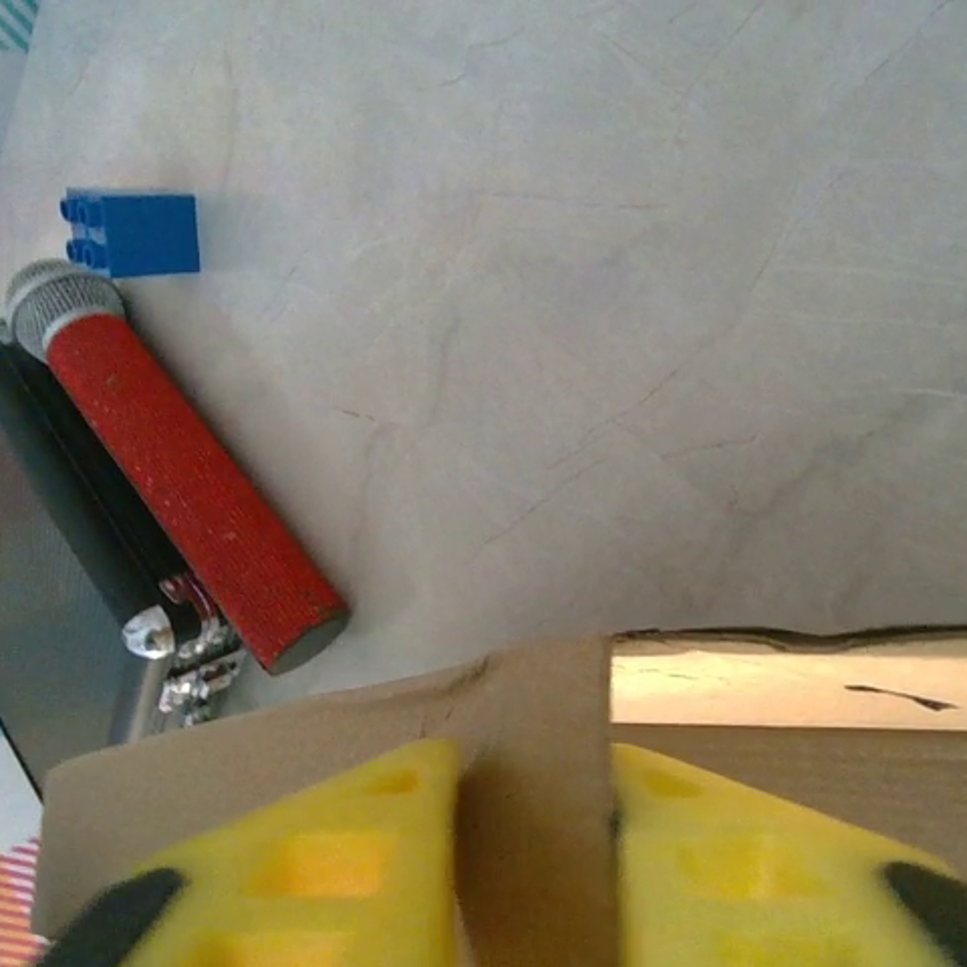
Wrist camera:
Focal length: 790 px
left-right and up-down from the gripper's centerline to the blue block at <127, 232> (inches; use signs: + is right and down): -6.2, -1.0
the red microphone at <270, 589> horizontal side vs hand: left
the red microphone at <270, 589> axial distance ahead of gripper (inches): 7.7
distance from camera to the blue block at <127, 232> (inches): 12.3
